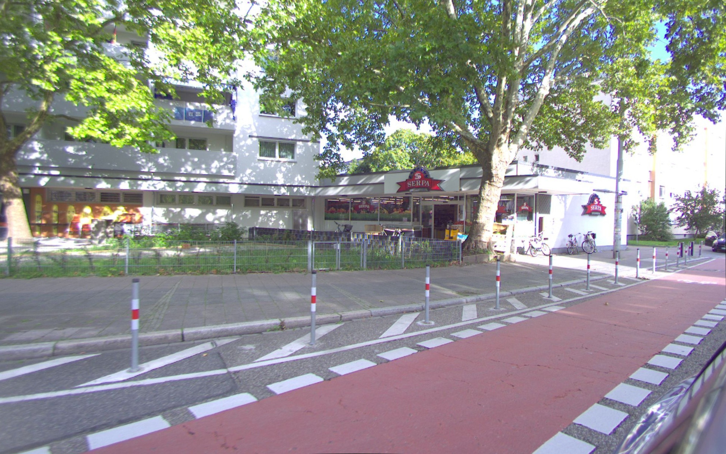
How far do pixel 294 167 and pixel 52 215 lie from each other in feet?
45.1

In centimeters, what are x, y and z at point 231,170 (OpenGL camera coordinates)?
(-786, 314, -2337)

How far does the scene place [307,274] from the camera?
33.3ft

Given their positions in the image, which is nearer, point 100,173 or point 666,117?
point 666,117

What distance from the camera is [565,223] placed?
66.0ft

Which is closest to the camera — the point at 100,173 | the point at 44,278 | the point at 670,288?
the point at 44,278

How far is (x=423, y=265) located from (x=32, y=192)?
21.8 m

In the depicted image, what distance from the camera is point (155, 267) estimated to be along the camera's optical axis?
31.9 ft

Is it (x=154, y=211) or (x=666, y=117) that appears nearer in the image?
(x=666, y=117)

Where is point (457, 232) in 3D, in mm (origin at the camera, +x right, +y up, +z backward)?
(5069, -501, -19213)

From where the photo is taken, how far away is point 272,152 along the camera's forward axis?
25.2 metres

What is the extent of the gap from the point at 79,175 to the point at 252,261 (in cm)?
1739

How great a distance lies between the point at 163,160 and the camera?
22204mm

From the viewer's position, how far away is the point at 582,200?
21021 millimetres

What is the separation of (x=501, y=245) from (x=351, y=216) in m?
9.88

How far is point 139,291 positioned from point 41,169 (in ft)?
63.3

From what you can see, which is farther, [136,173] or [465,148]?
[136,173]

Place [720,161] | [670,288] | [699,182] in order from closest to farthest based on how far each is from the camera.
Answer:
[670,288]
[699,182]
[720,161]

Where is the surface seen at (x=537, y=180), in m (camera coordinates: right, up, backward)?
(7.39, 1.67, -15.44)

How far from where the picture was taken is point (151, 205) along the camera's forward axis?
22305 millimetres

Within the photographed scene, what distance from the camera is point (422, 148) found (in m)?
65.1

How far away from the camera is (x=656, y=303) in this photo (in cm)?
768

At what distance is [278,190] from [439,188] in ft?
32.8
